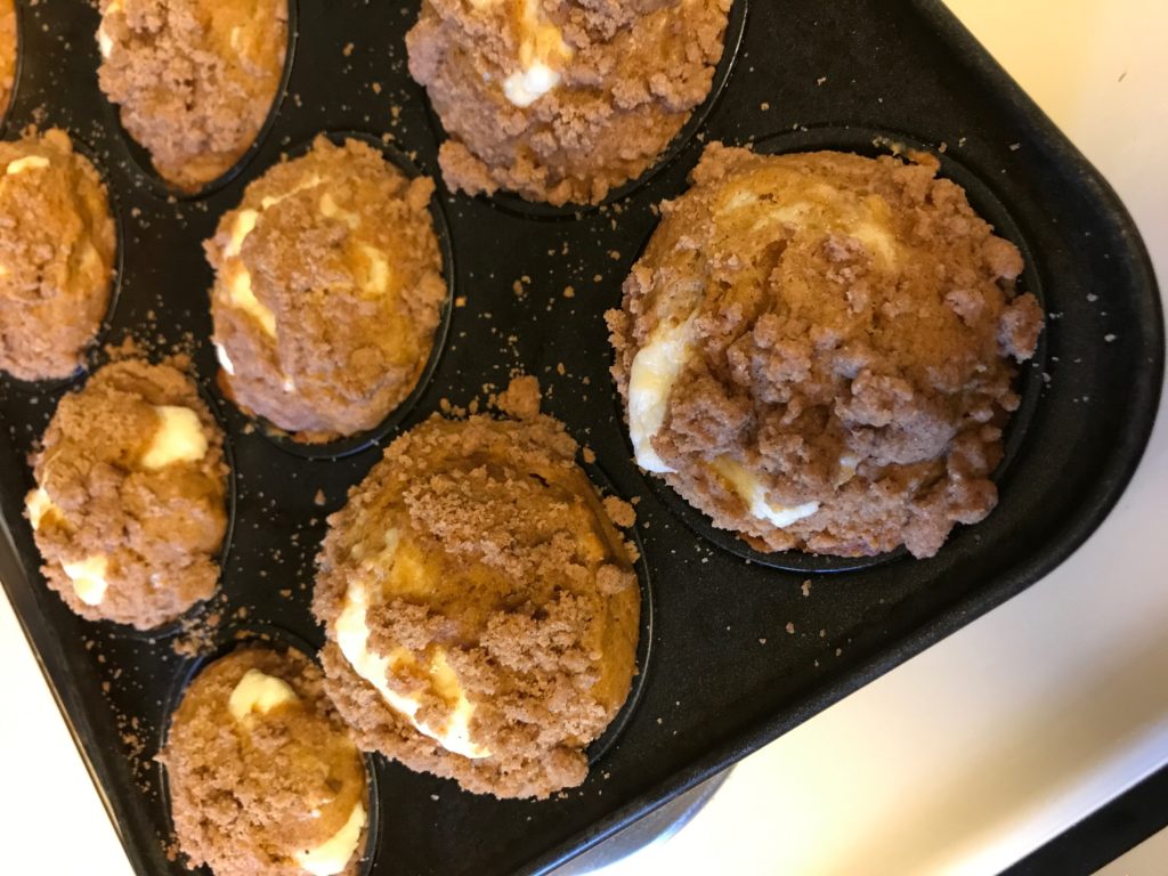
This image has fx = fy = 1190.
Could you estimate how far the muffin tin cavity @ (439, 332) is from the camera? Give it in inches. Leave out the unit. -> 10
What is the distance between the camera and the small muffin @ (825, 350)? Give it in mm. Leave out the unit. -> 198
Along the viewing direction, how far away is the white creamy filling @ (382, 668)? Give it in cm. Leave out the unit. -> 22
